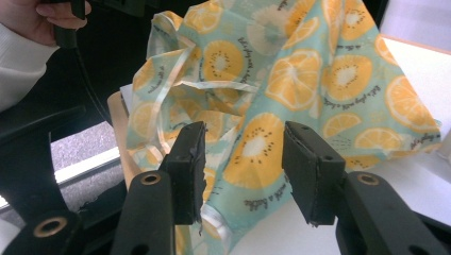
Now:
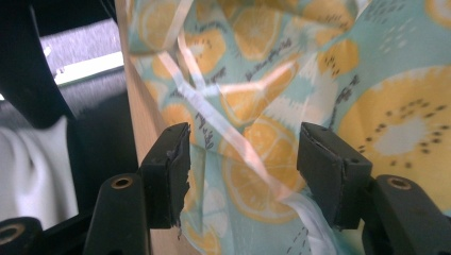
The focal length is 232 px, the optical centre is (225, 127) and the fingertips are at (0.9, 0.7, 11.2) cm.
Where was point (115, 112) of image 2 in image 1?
[112, 201]
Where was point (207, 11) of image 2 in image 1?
[177, 114]
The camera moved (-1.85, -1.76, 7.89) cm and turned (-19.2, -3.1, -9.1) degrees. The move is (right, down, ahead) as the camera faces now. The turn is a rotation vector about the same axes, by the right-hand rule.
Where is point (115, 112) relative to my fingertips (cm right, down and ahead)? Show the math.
Same point in image 1: (112, 201)
Lens distortion: small
Without the rotation = (112, 201) rotated by (19.2, 3.1, 9.1) degrees = (127, 104)
Parallax in x = 127 - 115 = 12 px
Pixels from centre = 127 - 225 = -98 px
Depth = (focal length · move right - pixels from centre · move ahead) / parallax = (232 · (-1.85) - (-98) · 7.89) / 12 = (-429.2 - (-773.22)) / 12 = 344.02 / 12 = 28.7 cm
Right of the camera = (x - centre x) · depth / focal length = (115 - 225) · 28.7 / 232 = -13.6 cm
Down from the camera = (y - centre y) · depth / focal length = (112 - 127) · 28.7 / 232 = -1.9 cm
Offset = (right, down, depth) - fingertips = (-13.6, -1.9, 28.7) - (0.9, 0.7, 11.2) = (-14.5, -2.6, 17.5) cm
Is that point where the fingertips would close? no
